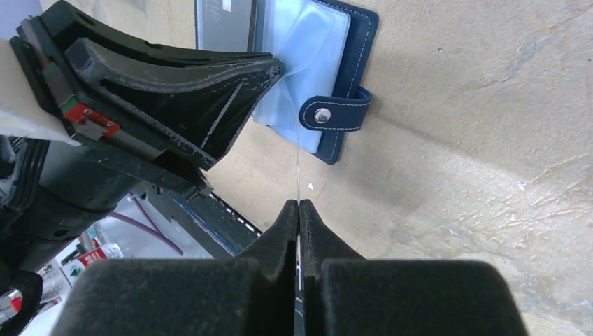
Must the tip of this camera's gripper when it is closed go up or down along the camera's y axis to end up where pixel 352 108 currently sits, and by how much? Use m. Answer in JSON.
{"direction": "up", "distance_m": 0.051}

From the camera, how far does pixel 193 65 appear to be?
166 mm

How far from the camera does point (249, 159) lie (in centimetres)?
29.2

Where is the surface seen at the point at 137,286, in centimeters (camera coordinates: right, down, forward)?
(-1.8, 1.2, 3.3)

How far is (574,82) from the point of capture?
0.409 ft

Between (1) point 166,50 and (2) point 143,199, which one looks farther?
(2) point 143,199

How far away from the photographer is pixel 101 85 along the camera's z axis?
11.6 centimetres

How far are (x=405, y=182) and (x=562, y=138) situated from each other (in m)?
0.081

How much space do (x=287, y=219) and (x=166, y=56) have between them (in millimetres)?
113

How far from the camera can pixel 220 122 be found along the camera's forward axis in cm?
19.5

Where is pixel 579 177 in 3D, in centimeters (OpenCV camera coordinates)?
(12.6, 0.2, 13.6)

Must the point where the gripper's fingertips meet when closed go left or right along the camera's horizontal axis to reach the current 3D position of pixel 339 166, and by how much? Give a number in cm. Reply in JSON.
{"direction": "right", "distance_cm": 2.9}

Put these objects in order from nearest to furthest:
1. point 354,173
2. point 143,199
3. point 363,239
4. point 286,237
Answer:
point 286,237 → point 354,173 → point 363,239 → point 143,199

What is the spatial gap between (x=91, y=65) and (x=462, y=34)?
16.0 centimetres

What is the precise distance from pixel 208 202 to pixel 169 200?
107mm

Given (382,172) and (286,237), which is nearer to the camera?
(286,237)

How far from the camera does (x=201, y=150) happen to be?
0.180 meters

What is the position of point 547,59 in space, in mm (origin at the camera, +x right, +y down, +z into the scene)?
(104, -48, 127)

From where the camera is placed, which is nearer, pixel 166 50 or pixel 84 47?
pixel 84 47

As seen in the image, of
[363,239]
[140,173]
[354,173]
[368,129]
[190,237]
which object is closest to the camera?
[140,173]

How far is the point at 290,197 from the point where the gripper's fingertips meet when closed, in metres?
0.127

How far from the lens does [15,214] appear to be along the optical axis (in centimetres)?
13.8

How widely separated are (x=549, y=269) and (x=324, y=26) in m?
0.180

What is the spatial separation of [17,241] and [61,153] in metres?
0.049

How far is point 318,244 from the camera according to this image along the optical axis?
88 millimetres

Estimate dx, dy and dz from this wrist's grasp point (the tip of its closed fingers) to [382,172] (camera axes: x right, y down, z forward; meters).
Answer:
(0.055, -0.016, 0.053)

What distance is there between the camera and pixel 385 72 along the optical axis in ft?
0.571
